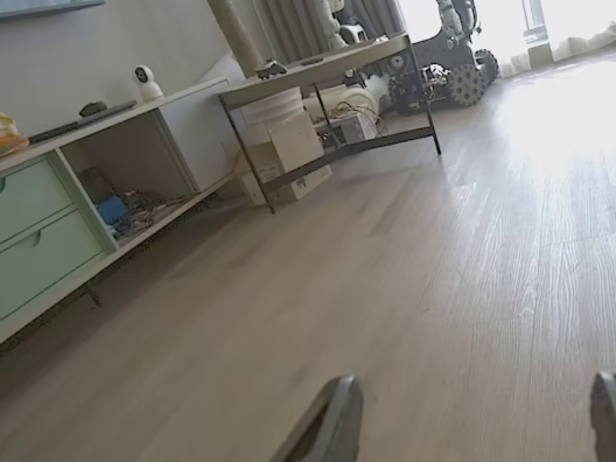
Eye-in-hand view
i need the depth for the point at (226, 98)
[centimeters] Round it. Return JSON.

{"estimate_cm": 234}

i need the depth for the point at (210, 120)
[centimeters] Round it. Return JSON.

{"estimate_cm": 250}

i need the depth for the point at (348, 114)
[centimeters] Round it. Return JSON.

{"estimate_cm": 298}

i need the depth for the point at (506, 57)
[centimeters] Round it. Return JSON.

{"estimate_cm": 362}

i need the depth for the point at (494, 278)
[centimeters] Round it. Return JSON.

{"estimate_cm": 122}

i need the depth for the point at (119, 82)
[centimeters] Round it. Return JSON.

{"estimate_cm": 276}

